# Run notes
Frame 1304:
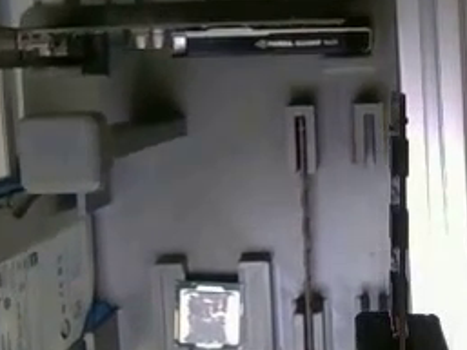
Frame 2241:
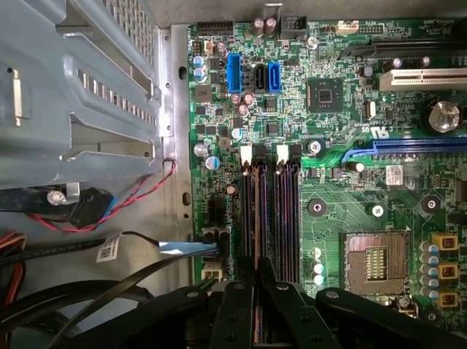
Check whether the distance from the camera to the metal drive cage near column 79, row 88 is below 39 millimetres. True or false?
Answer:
False.
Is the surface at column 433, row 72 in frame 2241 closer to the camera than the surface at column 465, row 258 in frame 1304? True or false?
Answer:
True.
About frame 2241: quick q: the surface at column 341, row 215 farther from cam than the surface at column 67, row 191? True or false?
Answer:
True.
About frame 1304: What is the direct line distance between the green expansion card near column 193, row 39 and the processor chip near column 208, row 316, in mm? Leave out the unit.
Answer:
161
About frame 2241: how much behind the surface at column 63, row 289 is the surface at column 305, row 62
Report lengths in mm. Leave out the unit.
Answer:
33
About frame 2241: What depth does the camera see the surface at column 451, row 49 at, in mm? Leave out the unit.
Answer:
175
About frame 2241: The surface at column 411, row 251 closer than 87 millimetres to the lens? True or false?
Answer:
False.
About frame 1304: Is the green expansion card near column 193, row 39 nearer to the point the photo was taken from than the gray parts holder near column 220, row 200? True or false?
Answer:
True.
